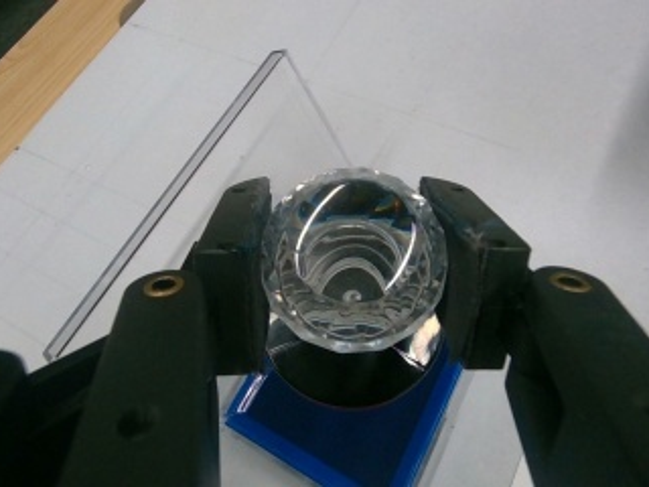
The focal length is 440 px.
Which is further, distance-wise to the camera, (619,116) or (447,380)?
(619,116)

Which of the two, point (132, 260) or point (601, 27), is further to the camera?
point (601, 27)

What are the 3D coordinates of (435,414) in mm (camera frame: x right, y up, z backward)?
(47, -72, -185)

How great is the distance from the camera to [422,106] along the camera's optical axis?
0.266 metres

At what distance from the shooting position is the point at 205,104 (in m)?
0.283

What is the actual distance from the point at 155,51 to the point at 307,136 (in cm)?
13.4

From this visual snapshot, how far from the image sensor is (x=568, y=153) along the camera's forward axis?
0.803 ft

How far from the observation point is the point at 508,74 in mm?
270

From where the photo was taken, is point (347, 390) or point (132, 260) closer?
point (347, 390)

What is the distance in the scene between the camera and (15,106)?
0.322 m

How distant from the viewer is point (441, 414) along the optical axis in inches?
7.30

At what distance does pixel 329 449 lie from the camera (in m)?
0.184

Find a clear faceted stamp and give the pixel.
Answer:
(355, 258)

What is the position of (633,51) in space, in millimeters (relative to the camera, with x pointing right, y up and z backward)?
(189, 117, -268)

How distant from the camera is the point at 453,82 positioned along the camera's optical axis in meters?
0.271

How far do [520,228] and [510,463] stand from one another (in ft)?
0.371

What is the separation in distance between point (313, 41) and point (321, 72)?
0.028 meters

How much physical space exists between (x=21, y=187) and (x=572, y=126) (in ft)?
1.090
